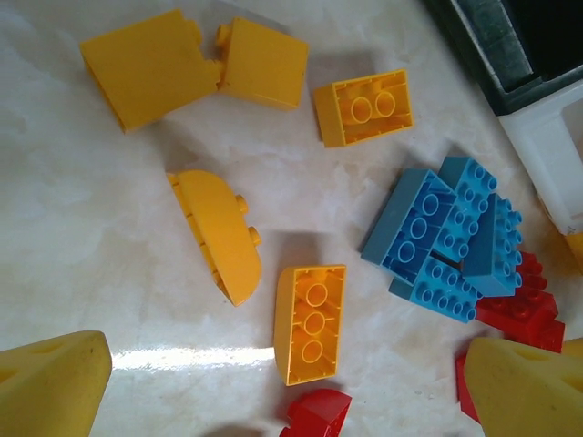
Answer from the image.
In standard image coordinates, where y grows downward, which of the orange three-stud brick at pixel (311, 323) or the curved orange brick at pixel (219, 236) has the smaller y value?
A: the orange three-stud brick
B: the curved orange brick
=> B
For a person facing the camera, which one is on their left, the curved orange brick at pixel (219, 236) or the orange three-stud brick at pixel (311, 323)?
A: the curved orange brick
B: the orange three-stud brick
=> B
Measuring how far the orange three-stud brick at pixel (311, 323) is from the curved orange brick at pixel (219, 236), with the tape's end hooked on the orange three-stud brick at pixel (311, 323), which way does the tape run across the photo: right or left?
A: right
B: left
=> B
